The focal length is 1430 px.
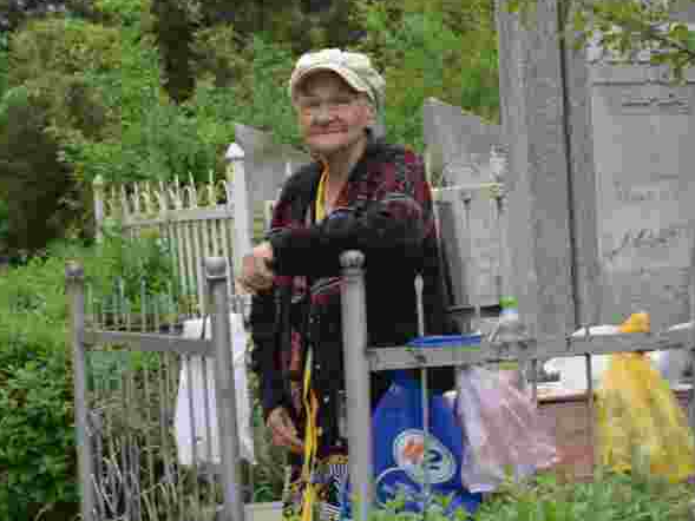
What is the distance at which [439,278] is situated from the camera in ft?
13.5

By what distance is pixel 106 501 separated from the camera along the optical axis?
534cm

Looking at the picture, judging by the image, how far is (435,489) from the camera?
12.3 ft

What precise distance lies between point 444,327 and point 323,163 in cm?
61

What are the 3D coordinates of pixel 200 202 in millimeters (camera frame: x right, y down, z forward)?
(-1173, -465, 11369)

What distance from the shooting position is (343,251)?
3.80m

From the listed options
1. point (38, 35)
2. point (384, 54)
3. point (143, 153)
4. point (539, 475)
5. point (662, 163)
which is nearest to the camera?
point (539, 475)

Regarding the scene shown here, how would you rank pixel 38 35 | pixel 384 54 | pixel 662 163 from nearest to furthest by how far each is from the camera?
pixel 662 163
pixel 384 54
pixel 38 35

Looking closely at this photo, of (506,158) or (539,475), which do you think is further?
(506,158)

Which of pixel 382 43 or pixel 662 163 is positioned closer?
pixel 662 163

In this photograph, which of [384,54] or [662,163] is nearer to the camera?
[662,163]

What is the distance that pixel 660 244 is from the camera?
8.52m

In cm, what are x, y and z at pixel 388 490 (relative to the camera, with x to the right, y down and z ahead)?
(11, 60, 373)

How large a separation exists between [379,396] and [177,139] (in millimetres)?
9644

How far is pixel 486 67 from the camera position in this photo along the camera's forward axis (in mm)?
14831

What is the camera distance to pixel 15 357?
21.1ft

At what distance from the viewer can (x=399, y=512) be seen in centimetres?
364

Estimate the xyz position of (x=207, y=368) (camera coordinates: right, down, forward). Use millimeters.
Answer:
(-453, 348, 4603)

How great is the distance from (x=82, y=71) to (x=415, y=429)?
1585cm

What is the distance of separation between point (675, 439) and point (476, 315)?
18.8 feet

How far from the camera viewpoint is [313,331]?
4.00 metres

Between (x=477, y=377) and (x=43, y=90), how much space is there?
18647 millimetres

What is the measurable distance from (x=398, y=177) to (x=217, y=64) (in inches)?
718
